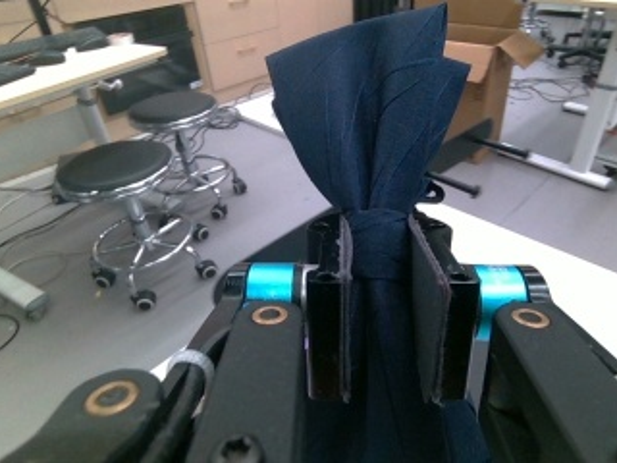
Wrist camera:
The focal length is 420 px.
1. distance camera the surface at (432, 134)
Measure in m. Number only.
0.09
2. Is the surface at (132, 215) less than 2 m out from the lens?
Yes.
3. Work out how far the bunched dark blue cloth at pixel (371, 107) is from the surface at (197, 76). Measure in m. Number only.
2.75
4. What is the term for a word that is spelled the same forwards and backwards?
Such a word is called a palindrome.
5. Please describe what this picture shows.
A black gripper with bright blue fittings holds a bunched piece of dark fabric in a room containing wheeled stools, desks and a cardboard box.
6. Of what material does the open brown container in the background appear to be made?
Corrugated cardboard
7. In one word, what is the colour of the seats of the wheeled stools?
Black
8. Quick one: how much further out is the surface at (193, 107) than the bunched dark blue cloth at pixel (371, 107)? Measure in m. Number only.
1.45
